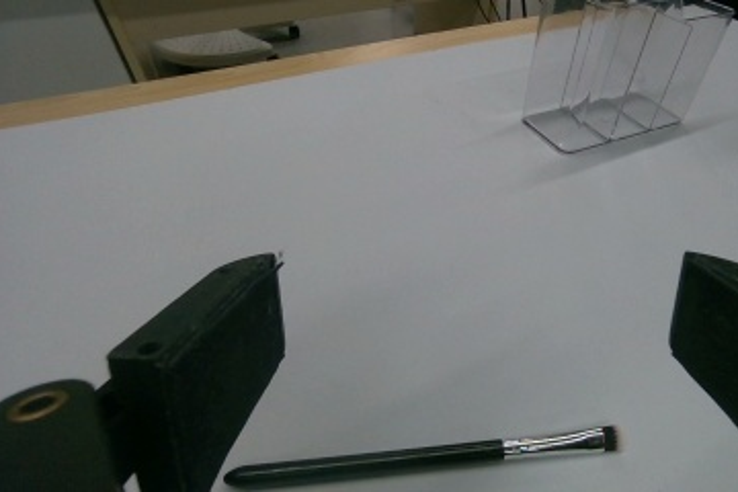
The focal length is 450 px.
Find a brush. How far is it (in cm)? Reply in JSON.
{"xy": [591, 441], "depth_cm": 17.4}
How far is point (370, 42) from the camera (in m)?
2.004
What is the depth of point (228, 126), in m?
0.338
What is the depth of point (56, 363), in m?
0.191
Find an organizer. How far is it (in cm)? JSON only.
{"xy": [622, 52], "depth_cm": 27.7}
